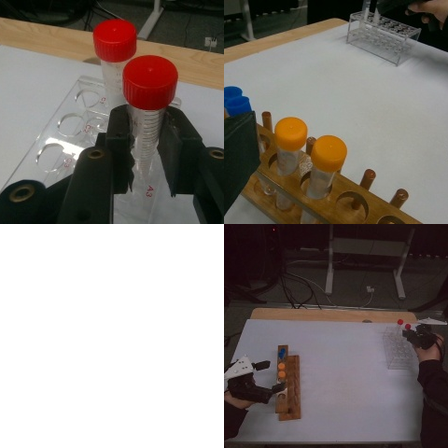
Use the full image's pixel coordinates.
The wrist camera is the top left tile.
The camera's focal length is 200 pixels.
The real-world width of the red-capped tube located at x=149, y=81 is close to 1.7 cm.
